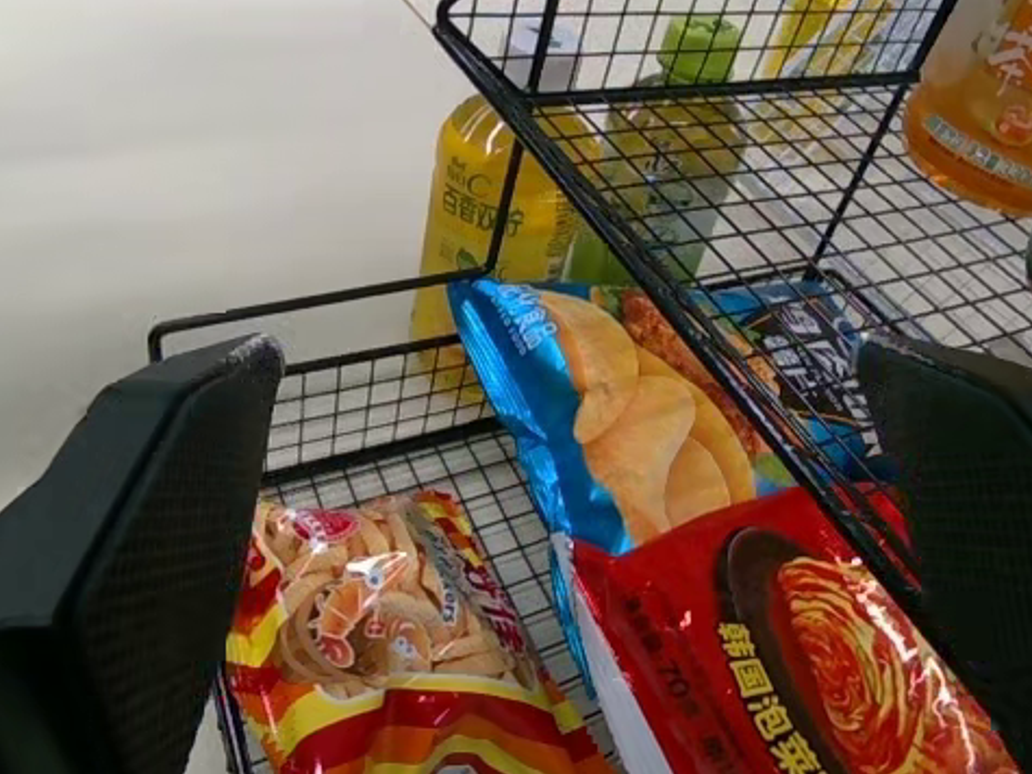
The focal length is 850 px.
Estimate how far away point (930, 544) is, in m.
0.087
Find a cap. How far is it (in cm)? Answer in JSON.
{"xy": [700, 48], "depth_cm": 34.4}
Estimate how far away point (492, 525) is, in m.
0.331
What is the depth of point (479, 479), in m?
0.356
